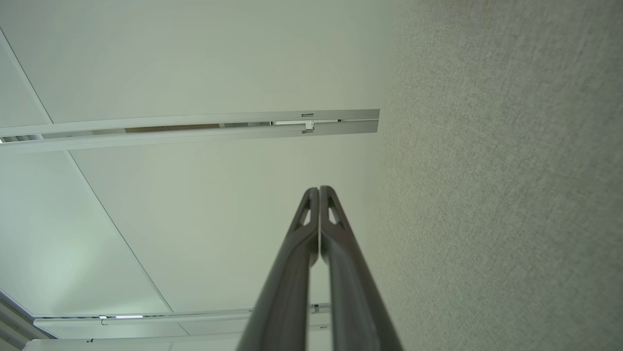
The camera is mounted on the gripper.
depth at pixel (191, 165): 74.5 centimetres
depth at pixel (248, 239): 94.0 centimetres
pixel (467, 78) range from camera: 17.9 centimetres
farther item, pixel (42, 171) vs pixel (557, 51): pixel (42, 171)
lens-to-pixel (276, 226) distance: 92.2 centimetres
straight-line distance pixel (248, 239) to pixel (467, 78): 90.4 centimetres
